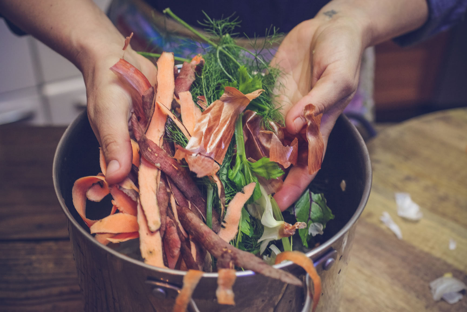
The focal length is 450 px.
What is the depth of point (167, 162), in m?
0.391
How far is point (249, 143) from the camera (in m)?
0.463
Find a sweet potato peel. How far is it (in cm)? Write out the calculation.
Location: (223, 246)
Edges: (172, 191), (301, 285)
Span in the image = √((301 - 172)² + (285 - 191)²) = 160 px
Actual span ≈ 12.2 cm
Distance from the camera = focal length · actual span / span in the image = 450 · 12.2 / 160 = 34.3 cm
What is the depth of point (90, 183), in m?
0.403
